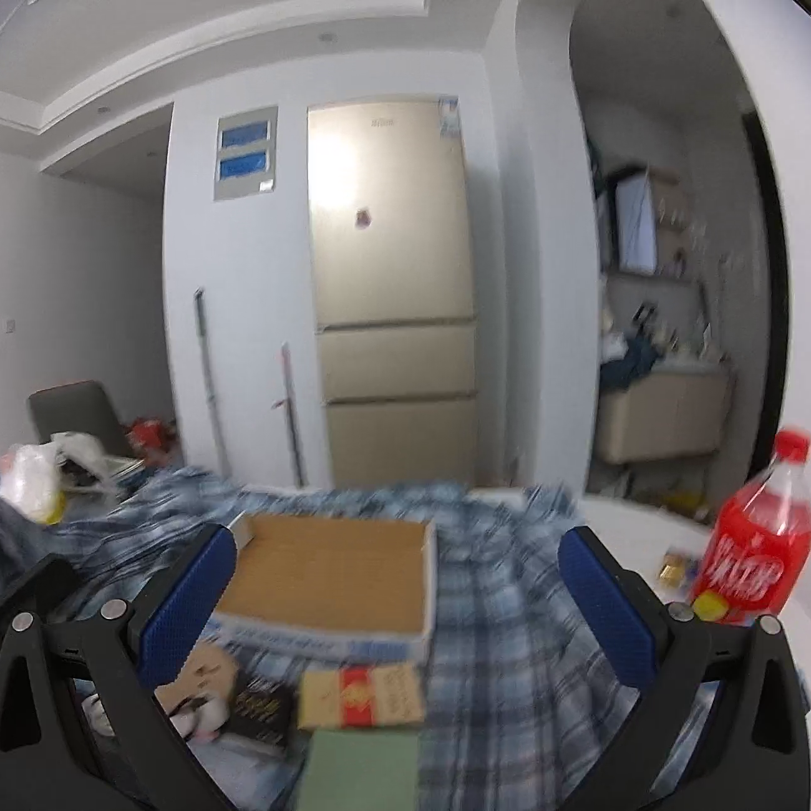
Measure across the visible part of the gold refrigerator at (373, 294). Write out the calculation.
True size ≈ 50.3 cm
Edge pixels: (316, 298), (473, 289)
Apparent size = √((473 − 316)² + (298 − 289)²) = 157 px
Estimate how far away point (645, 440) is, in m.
1.347
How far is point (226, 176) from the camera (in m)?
1.480
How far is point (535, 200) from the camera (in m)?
1.150
